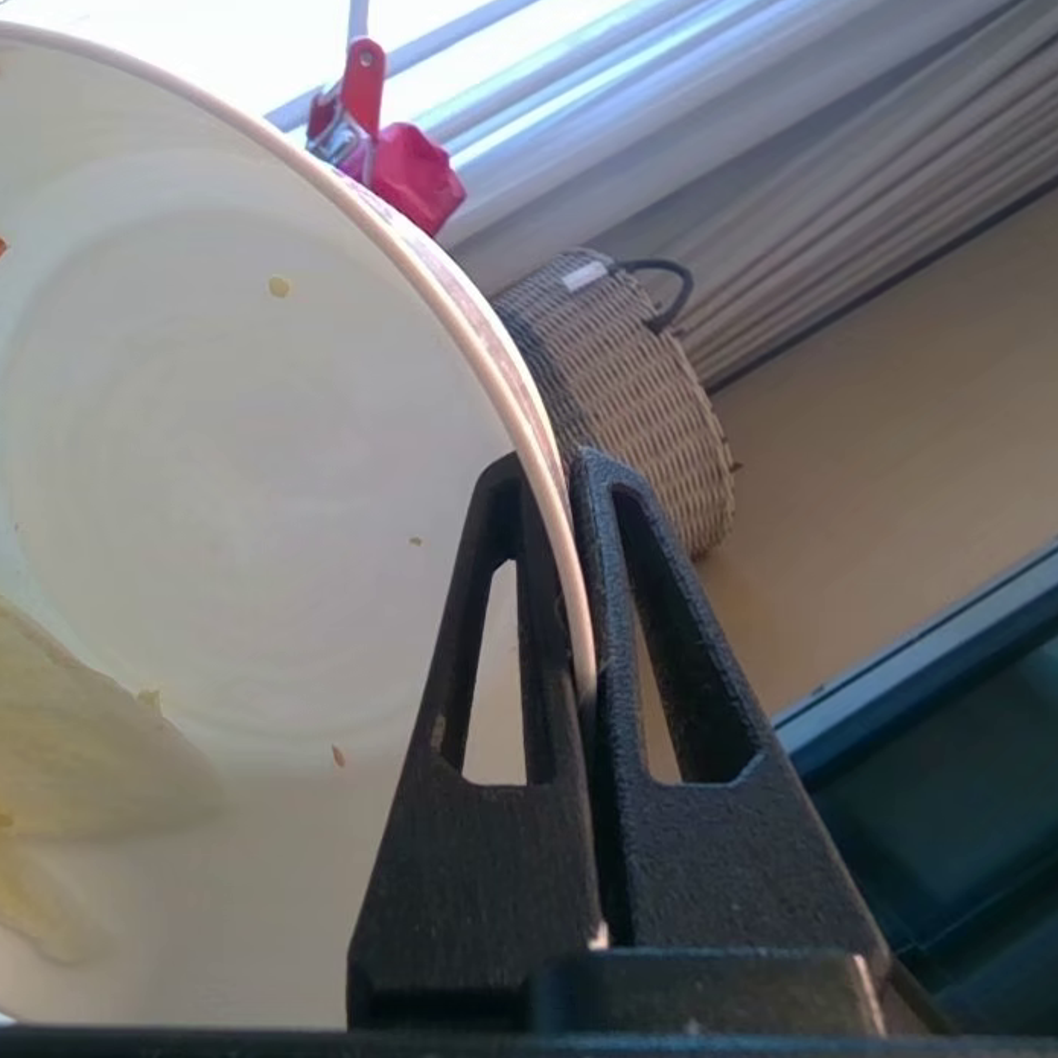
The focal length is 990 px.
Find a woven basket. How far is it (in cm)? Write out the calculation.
Position in the image: (577, 309)
Edge pixels: (571, 249), (713, 546)
Size in the image = √((713 - 571)² + (546 - 249)²) = 329 px
Physical size ≈ 39.7 cm
Depth = focal length · physical size / size in the image = 990 · 39.7 / 329 = 119.5 cm
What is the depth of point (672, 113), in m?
1.43
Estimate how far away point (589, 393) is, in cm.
110.1
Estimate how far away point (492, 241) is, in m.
1.34
